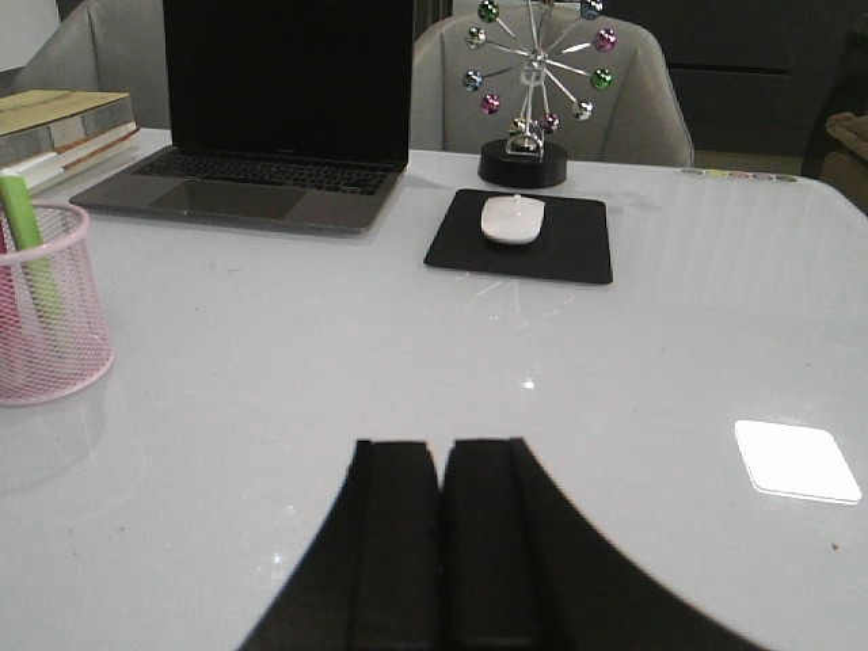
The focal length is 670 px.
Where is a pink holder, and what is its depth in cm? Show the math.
Location: (56, 346)
Edge pixels: (56, 204), (56, 398)
Size in the image = 398 − 204 = 194 px
Physical size ≈ 12.2 cm
Distance from the camera = focal length × physical size ÷ size in the image = 670 × 12.2 ÷ 194 = 42.1 cm
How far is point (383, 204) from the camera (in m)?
0.689
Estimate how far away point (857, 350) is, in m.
0.488
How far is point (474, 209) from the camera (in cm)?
70.2
